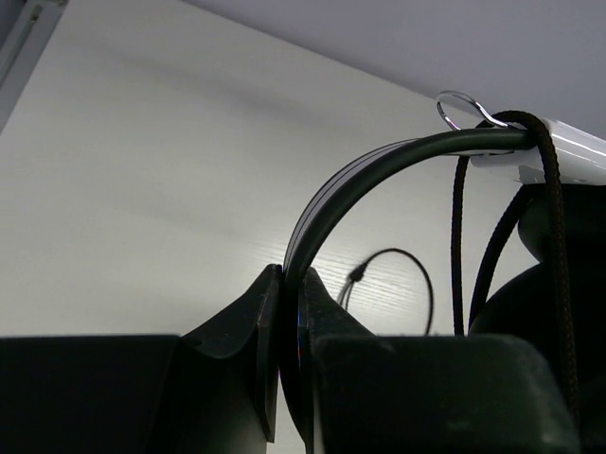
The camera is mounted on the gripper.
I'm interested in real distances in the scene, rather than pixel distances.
Between pixel <403, 186> and pixel <203, 218>, how far is it? Round it. Straight line: 28 cm.
Can you measure pixel <204, 241> to pixel <29, 217>? Round it. It comes to 18 cm.
Length of the straight line joining pixel <565, 339> and pixel <274, 296>? Round it. They're about 11 cm apart.
What distance separates pixel <204, 241> from the camera? Round it. It's roughly 43 cm from the lens.
Does the gap between the lens and pixel <29, 217> exceed 30 cm? Reply YES or NO. YES.
